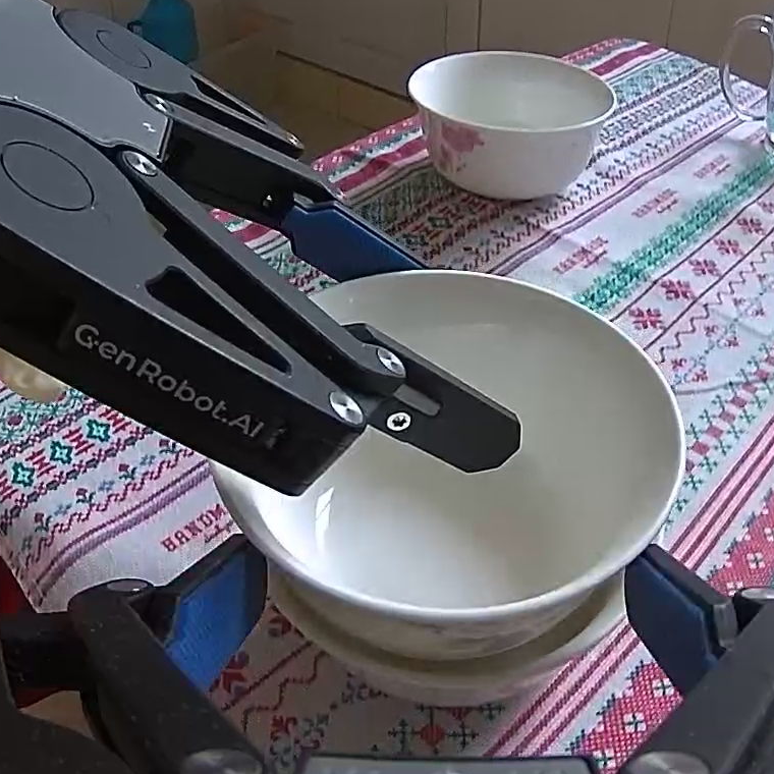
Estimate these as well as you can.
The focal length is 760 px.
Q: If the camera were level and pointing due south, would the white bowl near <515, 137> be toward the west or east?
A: west
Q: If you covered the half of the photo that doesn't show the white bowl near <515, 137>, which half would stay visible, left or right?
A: right
